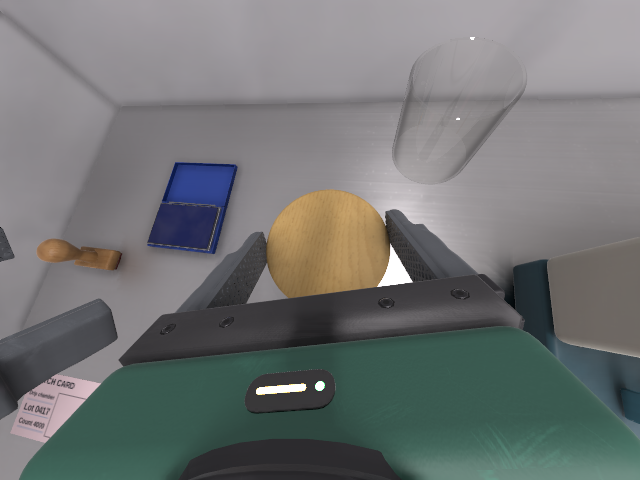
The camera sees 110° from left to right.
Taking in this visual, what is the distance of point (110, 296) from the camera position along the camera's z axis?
0.332 meters

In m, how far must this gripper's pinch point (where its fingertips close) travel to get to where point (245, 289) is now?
0.077

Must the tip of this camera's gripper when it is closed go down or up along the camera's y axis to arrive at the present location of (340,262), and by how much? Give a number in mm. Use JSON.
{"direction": "down", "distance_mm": 22}

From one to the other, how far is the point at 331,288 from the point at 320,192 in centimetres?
8.0

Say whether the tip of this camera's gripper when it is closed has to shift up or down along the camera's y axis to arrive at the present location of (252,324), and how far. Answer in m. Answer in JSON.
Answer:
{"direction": "down", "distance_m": 0.030}

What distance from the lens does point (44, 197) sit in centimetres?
36.5

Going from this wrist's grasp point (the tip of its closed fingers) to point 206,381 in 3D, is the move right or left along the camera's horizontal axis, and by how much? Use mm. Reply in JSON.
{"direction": "left", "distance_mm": 31}

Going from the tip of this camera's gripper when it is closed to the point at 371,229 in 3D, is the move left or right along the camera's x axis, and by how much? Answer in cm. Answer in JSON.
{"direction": "right", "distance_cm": 3.6}

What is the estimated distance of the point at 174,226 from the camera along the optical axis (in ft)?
1.091

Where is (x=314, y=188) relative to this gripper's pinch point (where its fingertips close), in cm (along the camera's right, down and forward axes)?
(-1.2, -7.1, 14.5)

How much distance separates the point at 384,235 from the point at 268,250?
93 mm

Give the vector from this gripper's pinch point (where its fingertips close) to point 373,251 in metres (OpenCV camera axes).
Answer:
(0.037, 0.013, -0.015)

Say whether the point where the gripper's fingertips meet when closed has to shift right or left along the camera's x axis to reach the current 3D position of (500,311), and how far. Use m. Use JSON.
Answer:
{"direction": "right", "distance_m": 0.041}

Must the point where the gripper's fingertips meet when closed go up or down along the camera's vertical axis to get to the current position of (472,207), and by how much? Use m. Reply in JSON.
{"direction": "up", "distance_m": 0.037}

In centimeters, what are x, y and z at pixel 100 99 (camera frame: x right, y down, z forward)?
(-41.7, -26.7, 42.7)

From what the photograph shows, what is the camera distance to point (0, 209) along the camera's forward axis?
32.2 centimetres

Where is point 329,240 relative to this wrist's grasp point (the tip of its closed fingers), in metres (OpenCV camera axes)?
(0.004, 0.005, -0.008)

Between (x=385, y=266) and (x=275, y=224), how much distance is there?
9.5cm

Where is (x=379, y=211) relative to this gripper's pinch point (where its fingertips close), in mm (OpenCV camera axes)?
(77, -34, 120)

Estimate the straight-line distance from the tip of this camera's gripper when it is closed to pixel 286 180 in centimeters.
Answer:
18.6
